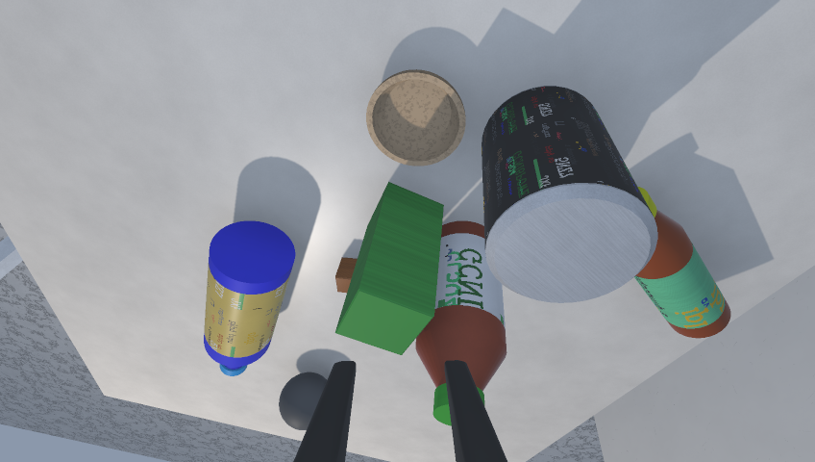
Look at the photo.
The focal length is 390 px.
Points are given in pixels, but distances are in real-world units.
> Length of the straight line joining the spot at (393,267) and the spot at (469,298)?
about 0.056 meters
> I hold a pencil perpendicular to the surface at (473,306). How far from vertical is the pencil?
about 89°
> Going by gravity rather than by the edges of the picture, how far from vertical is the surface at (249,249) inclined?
about 0°
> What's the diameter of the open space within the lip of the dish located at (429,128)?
about 0.054 meters
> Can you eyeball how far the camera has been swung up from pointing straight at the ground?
about 42°
